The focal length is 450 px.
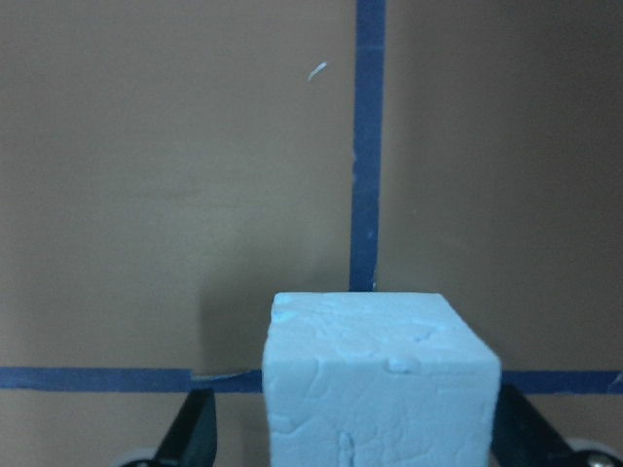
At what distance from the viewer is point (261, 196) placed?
0.162 metres

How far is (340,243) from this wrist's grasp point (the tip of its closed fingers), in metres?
0.055

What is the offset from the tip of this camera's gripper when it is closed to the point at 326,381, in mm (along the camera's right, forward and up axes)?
(-9, -50, 22)

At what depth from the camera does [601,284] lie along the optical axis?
16.8 cm

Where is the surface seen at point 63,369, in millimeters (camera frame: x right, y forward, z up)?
(-96, 172, -51)

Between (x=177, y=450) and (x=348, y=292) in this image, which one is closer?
(x=177, y=450)

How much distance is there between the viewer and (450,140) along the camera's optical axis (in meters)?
0.159

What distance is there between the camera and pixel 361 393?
0.111 m

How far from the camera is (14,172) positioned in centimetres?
16.0

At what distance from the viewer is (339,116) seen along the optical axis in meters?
0.157

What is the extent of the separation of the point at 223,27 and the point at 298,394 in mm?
120

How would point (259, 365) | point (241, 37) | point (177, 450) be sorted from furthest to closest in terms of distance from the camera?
point (259, 365), point (241, 37), point (177, 450)

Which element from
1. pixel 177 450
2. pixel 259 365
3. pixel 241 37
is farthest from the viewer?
pixel 259 365

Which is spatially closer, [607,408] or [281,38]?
[281,38]

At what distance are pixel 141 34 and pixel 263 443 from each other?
157 millimetres

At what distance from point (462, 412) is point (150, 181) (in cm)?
12.4

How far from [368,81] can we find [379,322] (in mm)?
82

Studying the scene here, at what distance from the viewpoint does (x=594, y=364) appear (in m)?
0.174

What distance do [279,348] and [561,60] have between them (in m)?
0.135

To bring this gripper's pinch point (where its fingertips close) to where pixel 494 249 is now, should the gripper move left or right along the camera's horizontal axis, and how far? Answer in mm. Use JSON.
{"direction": "right", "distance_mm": 54}

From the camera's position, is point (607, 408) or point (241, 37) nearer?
point (241, 37)

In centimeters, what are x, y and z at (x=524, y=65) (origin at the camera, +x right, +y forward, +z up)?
(7.2, 15.5, 5.8)

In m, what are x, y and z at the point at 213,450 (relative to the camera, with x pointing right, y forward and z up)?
(-0.032, 0.143, -0.068)

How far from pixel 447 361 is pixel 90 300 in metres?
0.129

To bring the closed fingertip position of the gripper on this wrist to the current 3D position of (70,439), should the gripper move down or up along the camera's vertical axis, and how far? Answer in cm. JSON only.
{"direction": "down", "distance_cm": 2.3}

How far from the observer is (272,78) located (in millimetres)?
155

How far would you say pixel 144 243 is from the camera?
0.164 m
